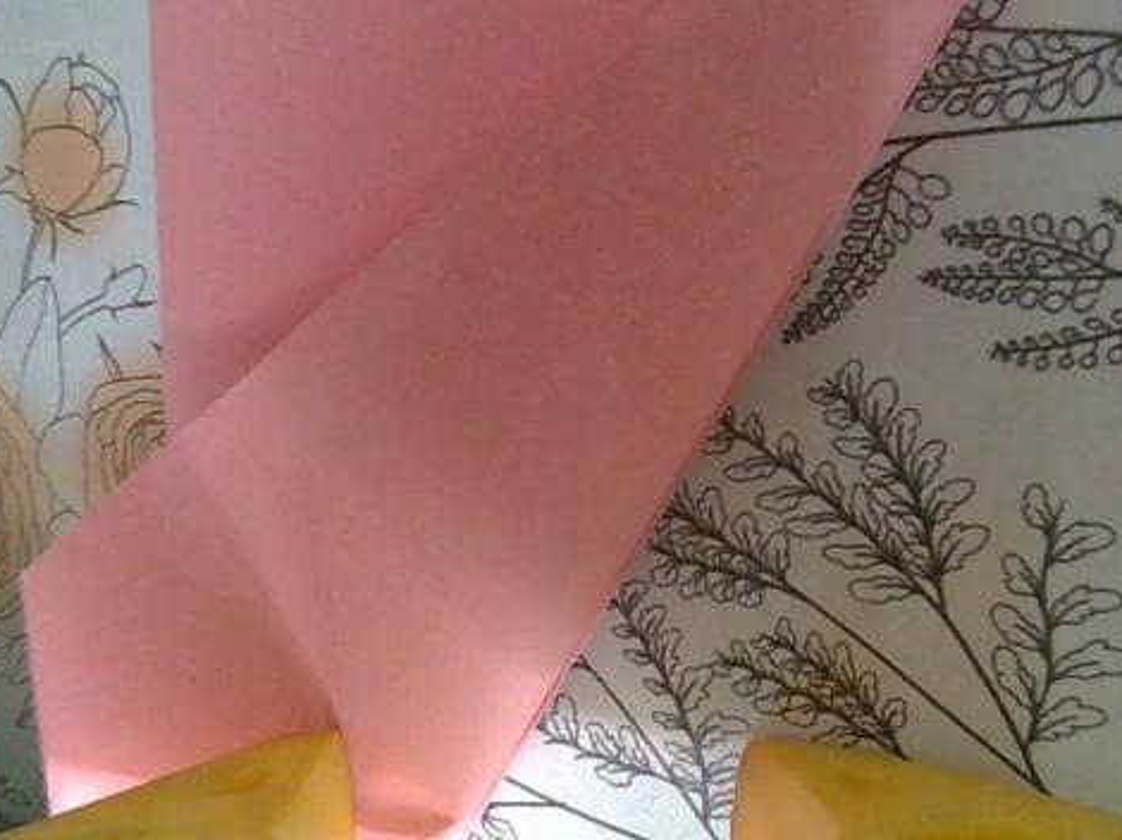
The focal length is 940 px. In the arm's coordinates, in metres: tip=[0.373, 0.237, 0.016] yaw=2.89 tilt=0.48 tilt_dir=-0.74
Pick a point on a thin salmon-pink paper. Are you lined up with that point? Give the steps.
Thin salmon-pink paper: pixel (473, 289)
Going straight down, the gripper lands at: (579, 746)
Gap right in the image ~ -0.006 m
Gap up in the image ~ 0.048 m
Image right, in the arm's axes = (cos(yaw), sin(yaw)) = (cos(2.89), sin(2.89)) = (-0.969, 0.249)
Image up, in the arm's axes = (-sin(yaw), cos(yaw)) = (-0.249, -0.969)
Move = gap right * image right + gap up * image up = -0.006 * (-0.969, 0.249) + 0.048 * (-0.249, -0.969) = (-0.006, -0.048) m
Goal = tip + move = (0.373, 0.237) + (-0.006, -0.048) = (0.367, 0.189) m
Distance to move = sqrt((-0.006)**2 + (-0.048)**2) = 0.048 m
Lined up (within 0.02 m)? 0.048 >= 0.02, so no
